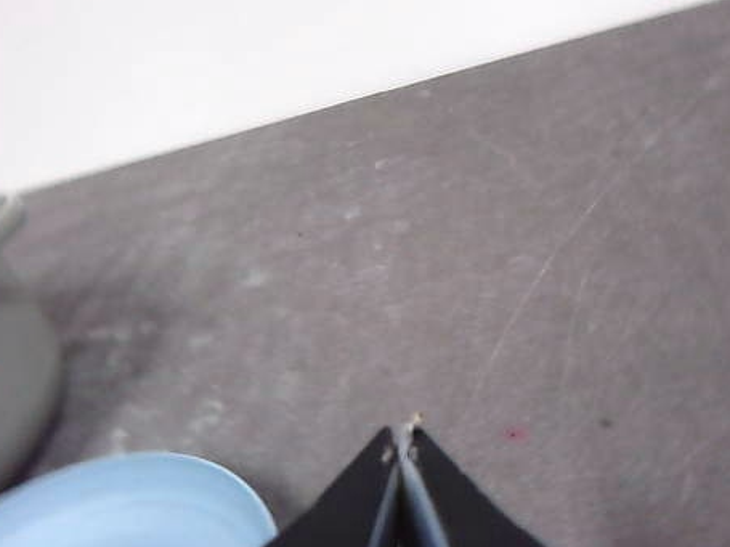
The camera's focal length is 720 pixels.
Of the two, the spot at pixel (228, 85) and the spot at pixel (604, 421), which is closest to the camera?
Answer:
It looks like the spot at pixel (604, 421) is nearer.
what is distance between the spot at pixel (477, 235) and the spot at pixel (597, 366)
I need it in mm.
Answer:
The distance is about 149mm.
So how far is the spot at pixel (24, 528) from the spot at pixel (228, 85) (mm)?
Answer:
The distance is about 534mm.
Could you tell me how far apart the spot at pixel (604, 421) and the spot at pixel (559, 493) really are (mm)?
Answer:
roughly 39mm
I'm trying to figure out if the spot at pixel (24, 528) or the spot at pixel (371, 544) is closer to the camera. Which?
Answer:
The spot at pixel (371, 544).
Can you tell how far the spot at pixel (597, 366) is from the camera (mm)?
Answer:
Approximately 308mm.
